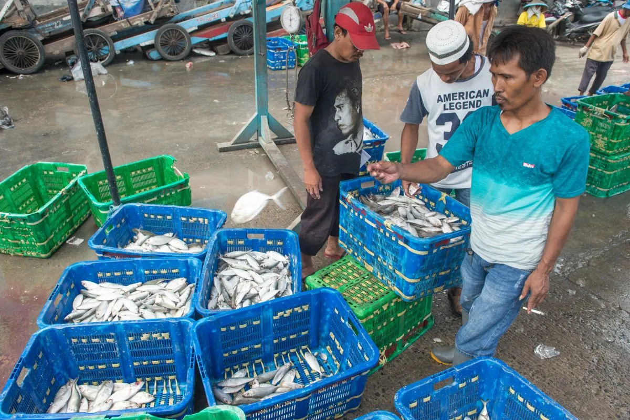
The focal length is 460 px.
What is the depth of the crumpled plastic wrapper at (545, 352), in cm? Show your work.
Edge pixels: (534, 348), (558, 355)
Physical size ≈ 19.0 cm
Apparent size = sqrt((558 - 534)^2 + (355 - 348)^2) = 25 px
Distance from the camera = focal length * physical size / apparent size = 460 * 19.0 / 25 = 349.6 cm
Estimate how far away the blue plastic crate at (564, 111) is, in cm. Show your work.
Edge pixels: (551, 105), (575, 115)
Physical size ≈ 35.0 cm
Apparent size = sqrt((575 - 551)^2 + (115 - 105)^2) = 26 px
Distance from the camera = focal length * physical size / apparent size = 460 * 35.0 / 26 = 619.2 cm
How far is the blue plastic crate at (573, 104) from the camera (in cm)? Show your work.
Edge pixels: (560, 101), (587, 97)
Physical size ≈ 37.3 cm
Apparent size = sqrt((587 - 560)^2 + (101 - 97)^2) = 27 px
Distance from the camera = focal length * physical size / apparent size = 460 * 37.3 / 27 = 635.5 cm
